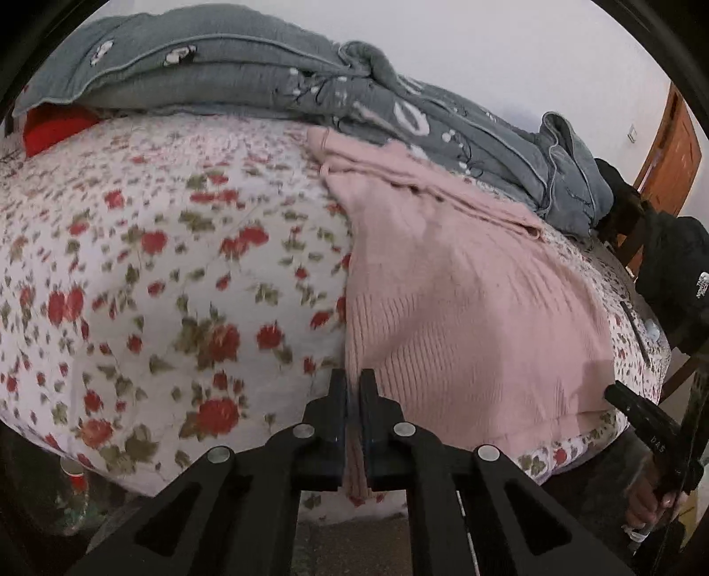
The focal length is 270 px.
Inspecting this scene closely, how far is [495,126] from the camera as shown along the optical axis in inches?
20.57

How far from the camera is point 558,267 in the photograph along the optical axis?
0.285m

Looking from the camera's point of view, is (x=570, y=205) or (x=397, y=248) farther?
(x=570, y=205)

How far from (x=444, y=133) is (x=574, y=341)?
51.0 centimetres

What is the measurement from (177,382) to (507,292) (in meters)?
0.250

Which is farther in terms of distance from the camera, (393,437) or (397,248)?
(397,248)

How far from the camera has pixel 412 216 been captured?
23.7cm

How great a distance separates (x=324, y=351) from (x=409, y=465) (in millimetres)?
81

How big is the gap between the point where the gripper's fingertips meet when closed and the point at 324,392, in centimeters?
1.5

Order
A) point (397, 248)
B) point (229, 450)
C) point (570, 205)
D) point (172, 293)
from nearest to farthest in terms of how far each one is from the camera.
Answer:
point (229, 450) < point (172, 293) < point (397, 248) < point (570, 205)

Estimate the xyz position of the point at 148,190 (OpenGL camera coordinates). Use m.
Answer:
(-0.169, 0.099, -0.166)

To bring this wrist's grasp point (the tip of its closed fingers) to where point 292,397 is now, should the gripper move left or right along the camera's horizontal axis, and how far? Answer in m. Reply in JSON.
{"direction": "left", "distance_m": 0.028}

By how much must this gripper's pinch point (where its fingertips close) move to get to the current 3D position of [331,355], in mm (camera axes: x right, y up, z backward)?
(-10, 11, -9)

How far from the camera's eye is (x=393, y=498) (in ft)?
0.385

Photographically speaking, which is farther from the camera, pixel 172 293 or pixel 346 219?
pixel 346 219

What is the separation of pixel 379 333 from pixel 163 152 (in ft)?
1.068

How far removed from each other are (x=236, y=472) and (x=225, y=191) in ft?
0.672

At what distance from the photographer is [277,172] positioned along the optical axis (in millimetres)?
245

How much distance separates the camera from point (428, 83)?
0.631 meters

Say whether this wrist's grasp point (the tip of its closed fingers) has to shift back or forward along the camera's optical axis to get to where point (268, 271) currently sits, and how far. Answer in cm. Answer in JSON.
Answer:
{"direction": "forward", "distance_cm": 2.1}

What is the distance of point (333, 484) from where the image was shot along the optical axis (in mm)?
65

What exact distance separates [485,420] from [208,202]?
24.6 centimetres

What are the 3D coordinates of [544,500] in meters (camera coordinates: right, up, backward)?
(0.049, -0.048, -0.042)

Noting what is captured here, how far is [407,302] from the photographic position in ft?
0.531

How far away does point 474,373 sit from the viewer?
15.3 centimetres

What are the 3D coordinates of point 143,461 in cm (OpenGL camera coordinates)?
(-10.0, -7.4, -8.8)

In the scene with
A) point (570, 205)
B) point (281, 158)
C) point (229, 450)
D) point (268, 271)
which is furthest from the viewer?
point (570, 205)
